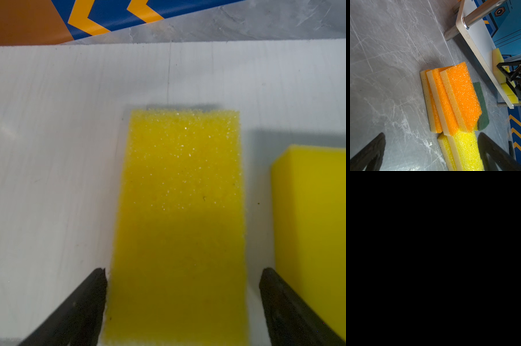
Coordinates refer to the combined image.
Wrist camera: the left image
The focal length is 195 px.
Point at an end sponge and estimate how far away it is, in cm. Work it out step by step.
Location: (182, 179)
Endpoints: (115, 227), (245, 227)
Apparent size = 245 − 115 = 130 px
Real size ≈ 6.7 cm
Depth = focal length × real size / apparent size = 195 × 6.7 / 130 = 10.1 cm
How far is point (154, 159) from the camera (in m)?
0.111
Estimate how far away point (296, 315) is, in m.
0.066
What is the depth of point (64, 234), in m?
0.120
